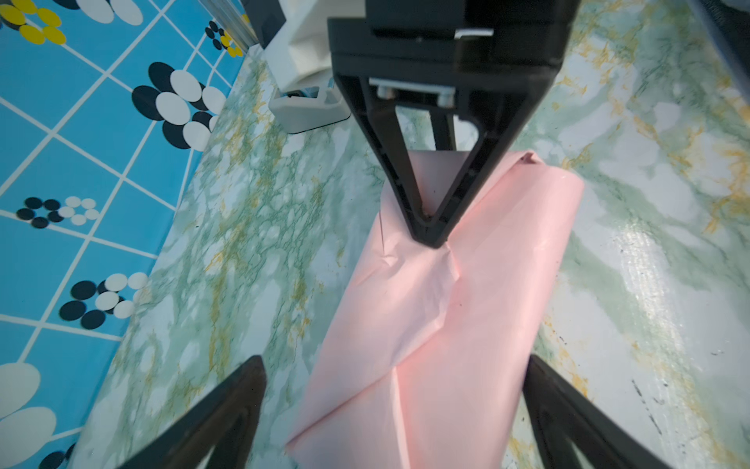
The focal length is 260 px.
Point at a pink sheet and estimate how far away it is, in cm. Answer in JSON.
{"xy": [412, 393], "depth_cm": 10.3}
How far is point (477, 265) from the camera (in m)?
0.11
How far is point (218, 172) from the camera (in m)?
0.45
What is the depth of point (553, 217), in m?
0.11
